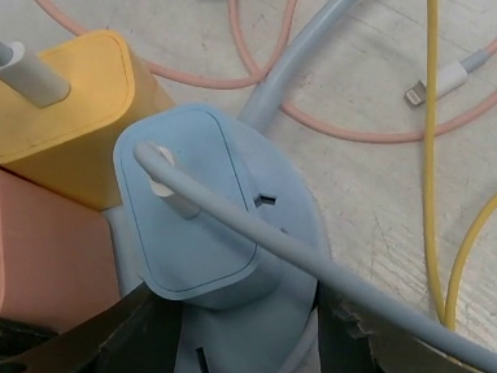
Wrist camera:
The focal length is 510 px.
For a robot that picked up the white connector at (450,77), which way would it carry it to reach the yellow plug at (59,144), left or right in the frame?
Left.
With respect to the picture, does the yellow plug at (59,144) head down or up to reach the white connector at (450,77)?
Up.
